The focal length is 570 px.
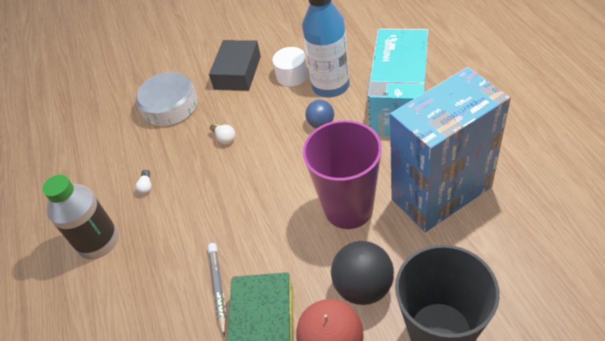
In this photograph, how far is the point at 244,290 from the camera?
604 mm

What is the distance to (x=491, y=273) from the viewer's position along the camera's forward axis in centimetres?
51.4

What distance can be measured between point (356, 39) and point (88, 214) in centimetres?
48.2

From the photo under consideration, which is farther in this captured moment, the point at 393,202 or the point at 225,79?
the point at 225,79

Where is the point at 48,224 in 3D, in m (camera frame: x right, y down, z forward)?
(-0.329, 0.070, 0.740)

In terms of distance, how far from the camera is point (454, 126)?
55.7cm

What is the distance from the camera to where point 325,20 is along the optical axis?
72.8 cm

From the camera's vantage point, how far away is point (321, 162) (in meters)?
0.659

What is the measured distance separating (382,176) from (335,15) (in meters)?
0.215

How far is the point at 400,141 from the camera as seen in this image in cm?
59.3

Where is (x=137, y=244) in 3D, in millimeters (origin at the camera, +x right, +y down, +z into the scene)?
(-203, 91, 702)

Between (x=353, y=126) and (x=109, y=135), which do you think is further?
(x=109, y=135)

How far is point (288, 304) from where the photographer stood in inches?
23.16

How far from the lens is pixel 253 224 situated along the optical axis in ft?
2.290

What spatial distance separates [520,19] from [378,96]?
0.323 metres

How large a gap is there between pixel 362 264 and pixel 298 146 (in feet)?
0.802

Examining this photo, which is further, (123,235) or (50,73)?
(50,73)
